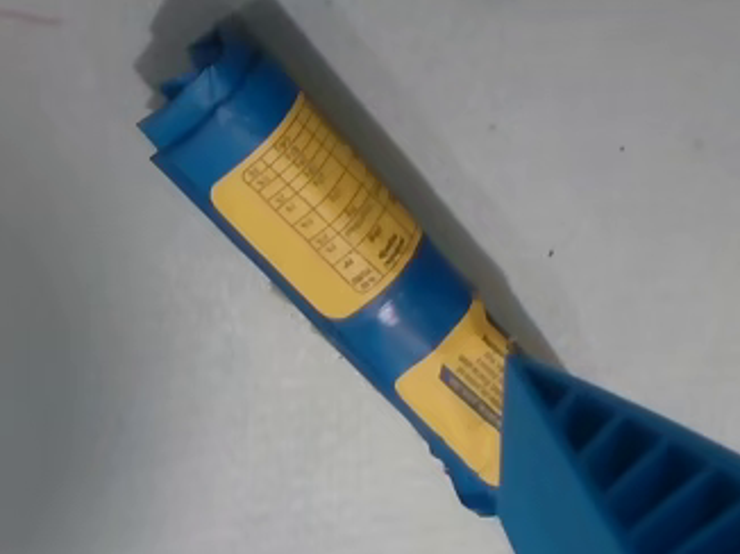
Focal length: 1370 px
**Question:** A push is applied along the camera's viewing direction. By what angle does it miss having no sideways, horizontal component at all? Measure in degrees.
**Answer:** 21

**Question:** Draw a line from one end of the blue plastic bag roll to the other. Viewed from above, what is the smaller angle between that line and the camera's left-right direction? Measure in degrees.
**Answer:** 51

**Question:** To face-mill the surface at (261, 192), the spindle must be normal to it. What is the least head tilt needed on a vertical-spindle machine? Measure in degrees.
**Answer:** 14

